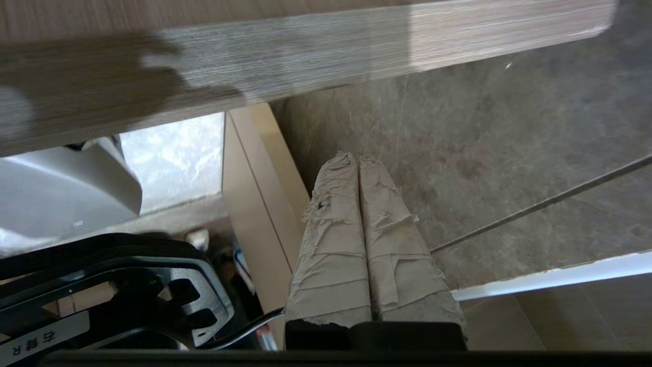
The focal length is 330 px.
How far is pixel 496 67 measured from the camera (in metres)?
0.29

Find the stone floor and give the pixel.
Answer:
(484, 142)
